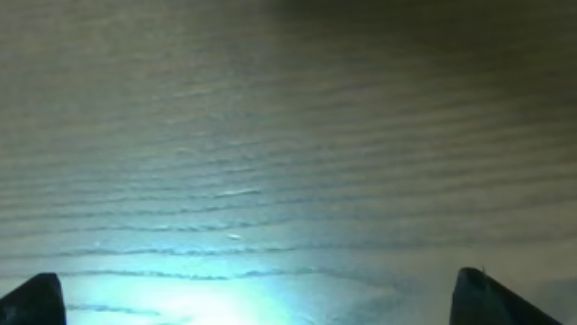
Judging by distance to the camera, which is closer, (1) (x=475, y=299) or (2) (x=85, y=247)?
(1) (x=475, y=299)

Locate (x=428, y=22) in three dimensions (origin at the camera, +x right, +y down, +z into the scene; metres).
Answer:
(0.053, -0.053, 0.204)

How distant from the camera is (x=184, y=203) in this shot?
21.2 cm

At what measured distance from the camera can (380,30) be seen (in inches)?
8.05

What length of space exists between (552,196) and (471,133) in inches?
1.55

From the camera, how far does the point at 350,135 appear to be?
0.687ft

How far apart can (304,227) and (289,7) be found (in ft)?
0.281

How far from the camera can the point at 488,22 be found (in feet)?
0.671

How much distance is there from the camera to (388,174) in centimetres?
21.1

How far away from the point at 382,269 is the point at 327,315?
2.8 centimetres

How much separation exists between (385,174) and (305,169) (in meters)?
0.031

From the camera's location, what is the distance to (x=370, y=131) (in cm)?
20.9

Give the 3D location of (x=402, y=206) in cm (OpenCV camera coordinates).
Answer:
(4.3, 1.7, 21.3)

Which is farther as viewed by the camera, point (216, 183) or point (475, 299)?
point (216, 183)

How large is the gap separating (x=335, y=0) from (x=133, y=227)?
119mm

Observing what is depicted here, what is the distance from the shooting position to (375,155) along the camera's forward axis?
0.210 m

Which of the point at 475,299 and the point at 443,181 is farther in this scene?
the point at 443,181

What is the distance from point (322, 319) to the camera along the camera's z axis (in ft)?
0.716

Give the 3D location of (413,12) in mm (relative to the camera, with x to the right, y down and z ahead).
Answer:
(47, -57, 204)

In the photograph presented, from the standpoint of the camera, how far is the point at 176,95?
0.677 feet

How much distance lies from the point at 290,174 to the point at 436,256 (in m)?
0.065
